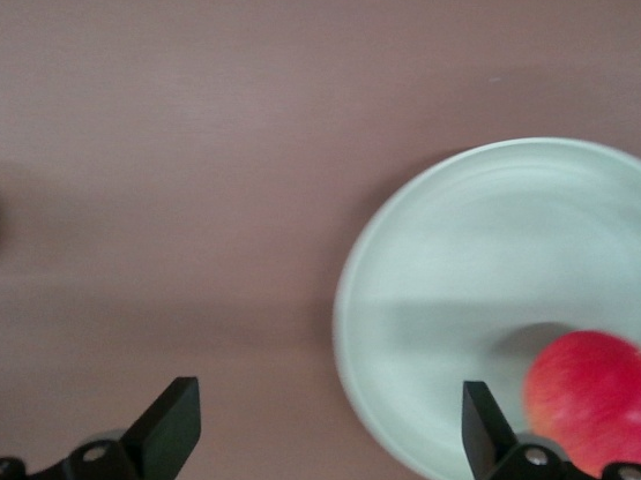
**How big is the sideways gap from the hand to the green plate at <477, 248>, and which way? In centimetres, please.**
It's 8.1 cm to the right.

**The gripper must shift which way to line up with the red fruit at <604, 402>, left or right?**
Right, judging by the image.

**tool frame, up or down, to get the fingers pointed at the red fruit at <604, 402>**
It's down.

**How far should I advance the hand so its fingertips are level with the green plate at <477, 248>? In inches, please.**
Estimated 4.5 in.

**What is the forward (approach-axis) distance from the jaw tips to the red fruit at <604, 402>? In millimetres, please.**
That'd be 54 mm.

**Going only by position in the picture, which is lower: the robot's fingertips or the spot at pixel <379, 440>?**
In the picture, the spot at pixel <379, 440> appears lower than the robot's fingertips.

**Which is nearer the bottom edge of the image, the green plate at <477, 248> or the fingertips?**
The fingertips are closer to the bottom edge than the green plate at <477, 248>.

